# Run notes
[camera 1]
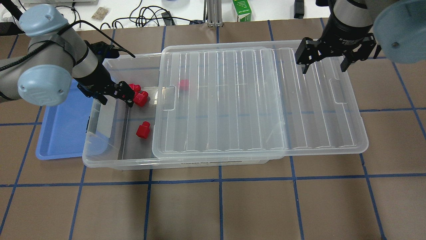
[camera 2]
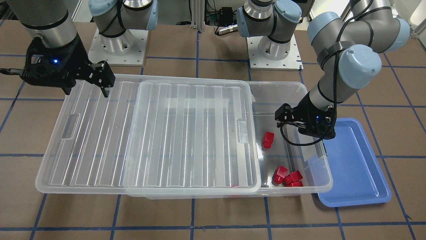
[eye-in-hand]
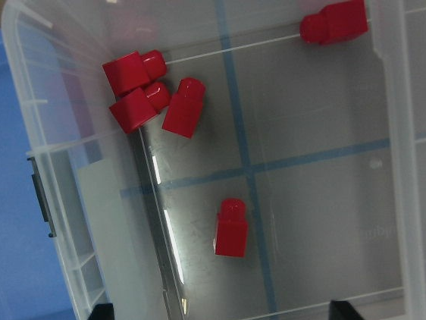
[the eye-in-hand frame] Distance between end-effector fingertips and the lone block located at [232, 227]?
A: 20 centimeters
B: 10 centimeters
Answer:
A: 20 centimeters
